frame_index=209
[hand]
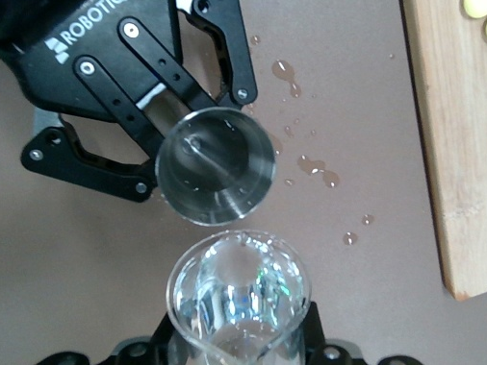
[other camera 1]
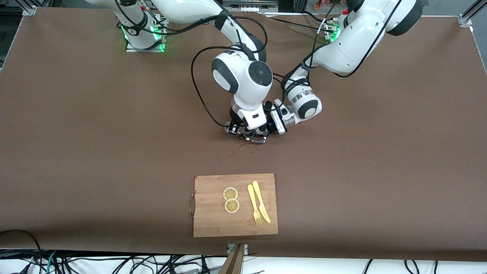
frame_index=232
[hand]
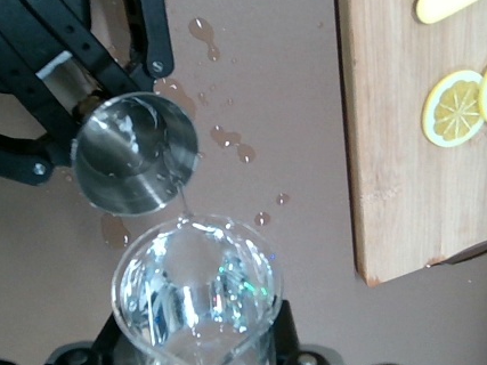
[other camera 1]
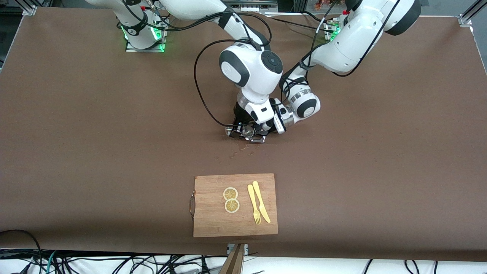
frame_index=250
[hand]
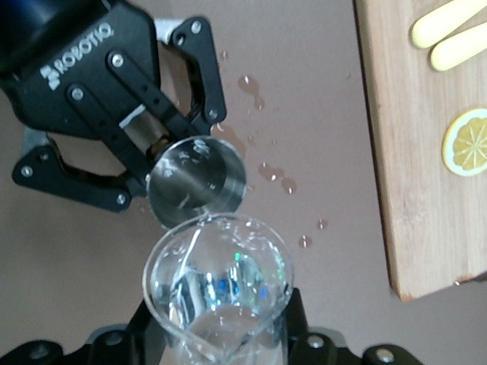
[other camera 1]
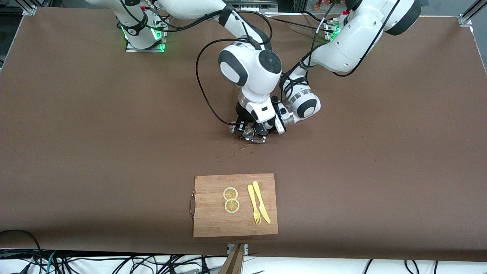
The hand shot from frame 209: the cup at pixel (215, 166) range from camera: 15.3 cm
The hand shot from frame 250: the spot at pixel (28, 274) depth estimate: 31.5 cm
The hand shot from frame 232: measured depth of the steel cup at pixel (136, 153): 15.6 cm
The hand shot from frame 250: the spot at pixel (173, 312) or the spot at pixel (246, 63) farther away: The spot at pixel (246, 63)
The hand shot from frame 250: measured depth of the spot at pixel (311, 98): 30.1 cm
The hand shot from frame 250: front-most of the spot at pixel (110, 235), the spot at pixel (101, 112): The spot at pixel (101, 112)
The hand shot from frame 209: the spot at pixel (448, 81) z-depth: 25.2 cm
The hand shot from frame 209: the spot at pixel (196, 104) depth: 17.4 cm
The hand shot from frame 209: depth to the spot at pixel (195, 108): 17.4 cm
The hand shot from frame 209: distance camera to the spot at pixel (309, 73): 26.3 cm
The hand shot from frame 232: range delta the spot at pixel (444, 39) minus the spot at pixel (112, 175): 14.4 cm
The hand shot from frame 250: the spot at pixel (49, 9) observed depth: 14.3 cm
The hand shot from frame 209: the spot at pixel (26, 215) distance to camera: 28.7 cm
